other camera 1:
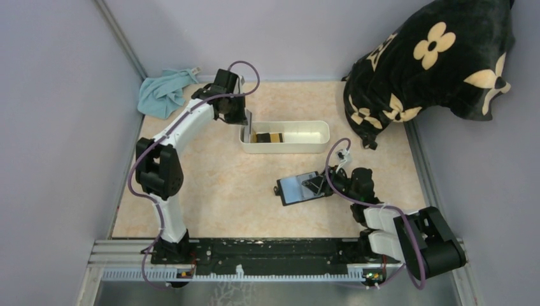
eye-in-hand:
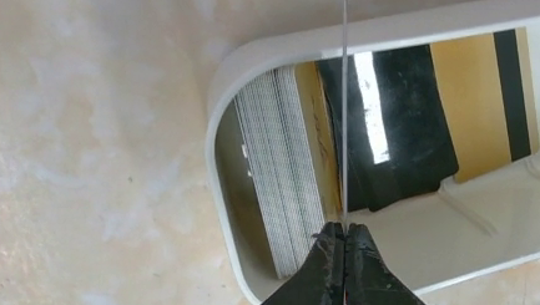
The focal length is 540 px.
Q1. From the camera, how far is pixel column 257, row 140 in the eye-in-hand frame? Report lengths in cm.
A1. 20.3

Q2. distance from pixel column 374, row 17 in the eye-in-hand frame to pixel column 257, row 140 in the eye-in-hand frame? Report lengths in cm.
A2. 9.4

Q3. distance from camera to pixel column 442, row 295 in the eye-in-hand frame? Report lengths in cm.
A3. 30.5

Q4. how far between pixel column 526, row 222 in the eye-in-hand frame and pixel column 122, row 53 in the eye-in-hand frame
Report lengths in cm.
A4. 19.3

